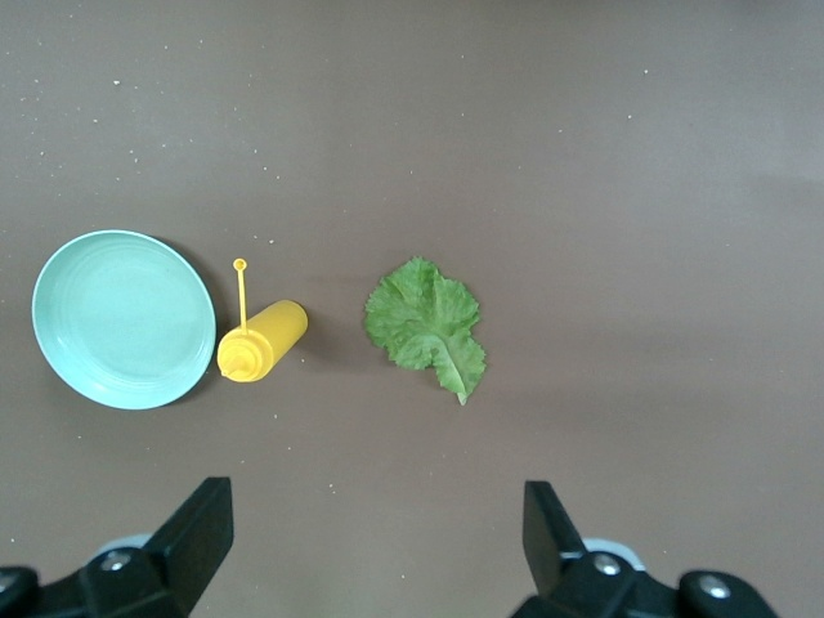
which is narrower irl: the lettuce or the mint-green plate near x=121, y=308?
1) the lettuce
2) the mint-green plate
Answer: 1
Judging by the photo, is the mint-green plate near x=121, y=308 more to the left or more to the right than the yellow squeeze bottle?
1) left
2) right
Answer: 1
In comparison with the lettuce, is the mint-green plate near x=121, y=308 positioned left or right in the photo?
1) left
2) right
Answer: 1
